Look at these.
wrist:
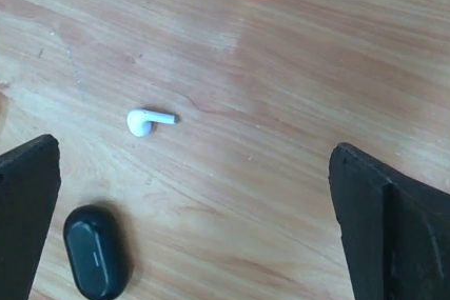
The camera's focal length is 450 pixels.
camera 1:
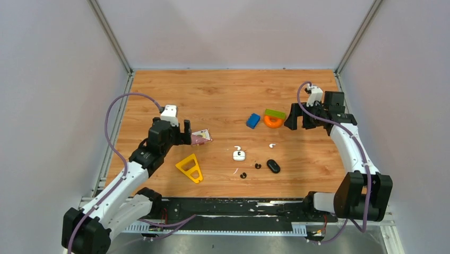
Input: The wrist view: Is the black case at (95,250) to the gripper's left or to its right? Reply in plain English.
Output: Left, no doubt.
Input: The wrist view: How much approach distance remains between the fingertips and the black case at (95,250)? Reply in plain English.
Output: About 0.03 metres.
